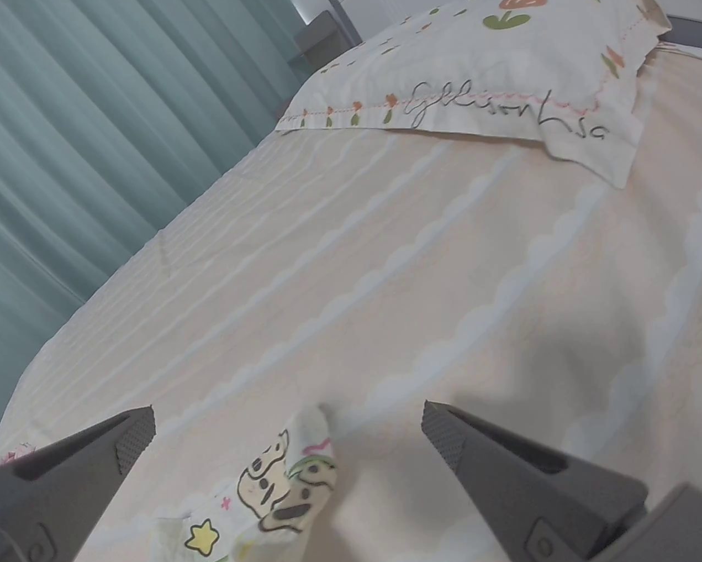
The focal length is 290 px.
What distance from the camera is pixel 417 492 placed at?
10.8 centimetres

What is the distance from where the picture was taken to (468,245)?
7.25 inches

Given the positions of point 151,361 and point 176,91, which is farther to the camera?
point 176,91

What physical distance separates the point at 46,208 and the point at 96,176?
29.3 cm

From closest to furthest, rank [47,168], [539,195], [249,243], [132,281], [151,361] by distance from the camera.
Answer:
[539,195], [151,361], [249,243], [132,281], [47,168]

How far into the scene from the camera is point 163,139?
3.020 feet

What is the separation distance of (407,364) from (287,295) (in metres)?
0.126

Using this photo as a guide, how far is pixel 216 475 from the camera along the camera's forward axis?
14.7 cm

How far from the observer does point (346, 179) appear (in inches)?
13.03

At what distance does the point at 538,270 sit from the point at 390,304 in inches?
3.47

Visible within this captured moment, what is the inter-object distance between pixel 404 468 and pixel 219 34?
4.645ft

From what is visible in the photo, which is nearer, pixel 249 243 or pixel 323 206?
pixel 323 206

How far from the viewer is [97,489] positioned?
0.043 m

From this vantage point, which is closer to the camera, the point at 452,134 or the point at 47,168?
the point at 452,134

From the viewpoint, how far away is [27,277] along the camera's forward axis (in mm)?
796

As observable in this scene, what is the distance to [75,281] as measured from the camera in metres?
0.942

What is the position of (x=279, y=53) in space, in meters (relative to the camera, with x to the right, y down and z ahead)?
(-0.262, -0.997, 1.014)

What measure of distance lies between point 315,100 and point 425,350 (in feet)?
1.841

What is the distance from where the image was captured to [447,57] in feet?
0.761

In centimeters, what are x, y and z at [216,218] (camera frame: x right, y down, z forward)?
(-26.1, -12.5, 51.2)

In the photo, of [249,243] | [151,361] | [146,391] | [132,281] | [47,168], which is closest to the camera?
[146,391]

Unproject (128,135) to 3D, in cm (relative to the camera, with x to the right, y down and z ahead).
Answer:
(-86.7, -59.6, 83.6)

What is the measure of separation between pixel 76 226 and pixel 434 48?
1.410 m
